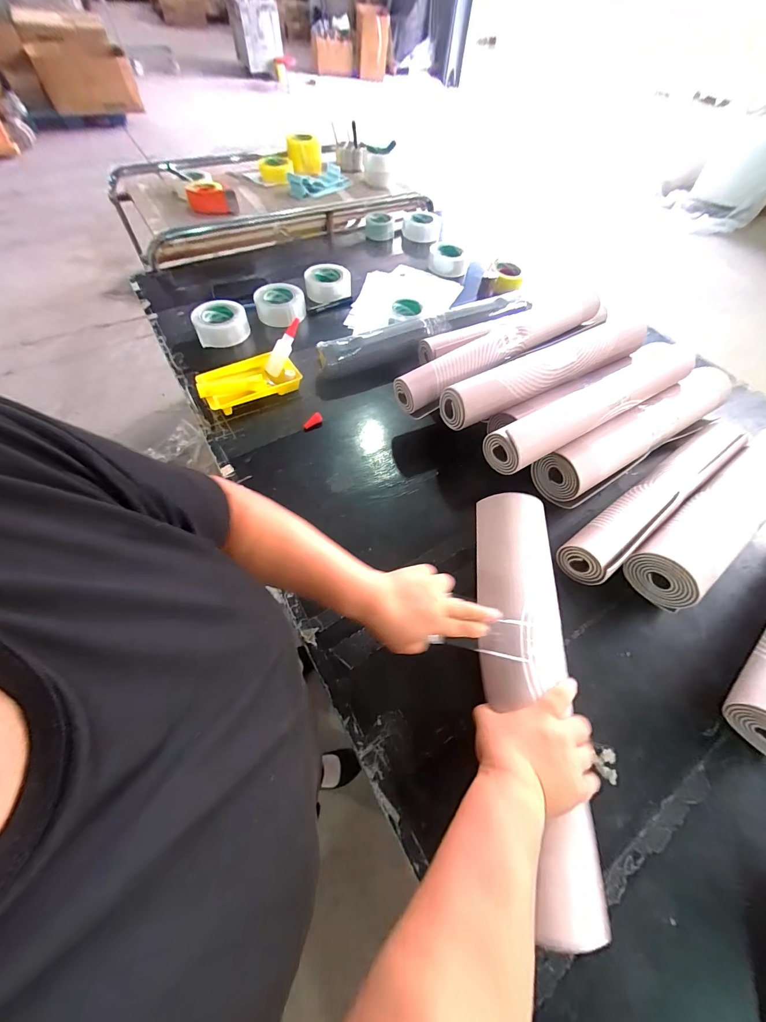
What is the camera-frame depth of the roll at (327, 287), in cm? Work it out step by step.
Edge pixels: (304, 284), (351, 284)
Real size across the line of sight ≈ 13.2 cm
Size in pixels = 351 − 304 = 47 px
Focal length ≈ 340 px
Depth = focal length × real size ÷ size in pixels = 340 × 13.2 ÷ 47 = 95.5 cm
